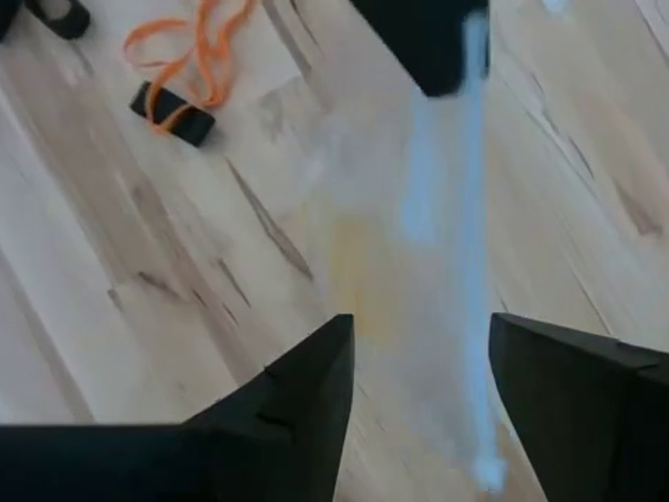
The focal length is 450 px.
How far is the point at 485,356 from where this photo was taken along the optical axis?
276 millimetres

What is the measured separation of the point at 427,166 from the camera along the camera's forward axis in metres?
0.285

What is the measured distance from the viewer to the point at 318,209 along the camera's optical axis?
0.289m

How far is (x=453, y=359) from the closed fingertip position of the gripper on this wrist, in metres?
0.185

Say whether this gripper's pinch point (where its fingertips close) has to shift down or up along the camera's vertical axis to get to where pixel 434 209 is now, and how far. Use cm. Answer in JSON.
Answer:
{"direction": "up", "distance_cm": 4.5}

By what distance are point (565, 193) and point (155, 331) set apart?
0.902 ft

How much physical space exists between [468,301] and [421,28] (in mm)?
206

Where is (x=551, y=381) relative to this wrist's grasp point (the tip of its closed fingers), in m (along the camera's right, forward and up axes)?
(0.016, -0.033, -0.003)

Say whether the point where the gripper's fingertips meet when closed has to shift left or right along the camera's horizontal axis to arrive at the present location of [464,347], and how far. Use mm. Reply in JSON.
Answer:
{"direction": "right", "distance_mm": 61}

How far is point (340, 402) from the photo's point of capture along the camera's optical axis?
86 mm

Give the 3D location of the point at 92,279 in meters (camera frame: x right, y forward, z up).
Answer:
(-0.151, 0.297, -0.018)

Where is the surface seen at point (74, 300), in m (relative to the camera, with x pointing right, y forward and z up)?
(-0.162, 0.297, -0.031)

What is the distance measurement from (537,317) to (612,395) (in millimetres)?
232

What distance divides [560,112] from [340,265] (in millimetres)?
175

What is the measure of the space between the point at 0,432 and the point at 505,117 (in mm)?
299

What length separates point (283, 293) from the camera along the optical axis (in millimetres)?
288

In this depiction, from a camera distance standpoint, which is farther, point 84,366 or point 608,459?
point 84,366

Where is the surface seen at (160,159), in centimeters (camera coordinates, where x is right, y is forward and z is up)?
(-10.9, 29.8, 5.8)

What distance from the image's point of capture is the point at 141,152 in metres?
0.299

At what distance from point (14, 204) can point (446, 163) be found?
10.83 inches

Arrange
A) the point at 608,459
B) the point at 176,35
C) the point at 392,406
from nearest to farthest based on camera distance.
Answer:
the point at 608,459 → the point at 392,406 → the point at 176,35

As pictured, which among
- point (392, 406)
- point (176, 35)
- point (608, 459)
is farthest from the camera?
point (176, 35)

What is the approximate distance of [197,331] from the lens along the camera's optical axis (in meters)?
0.291

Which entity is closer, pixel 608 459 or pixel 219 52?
pixel 608 459

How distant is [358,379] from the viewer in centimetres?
28.2

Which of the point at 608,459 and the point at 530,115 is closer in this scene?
the point at 608,459

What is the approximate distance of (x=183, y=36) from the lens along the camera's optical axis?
301 millimetres
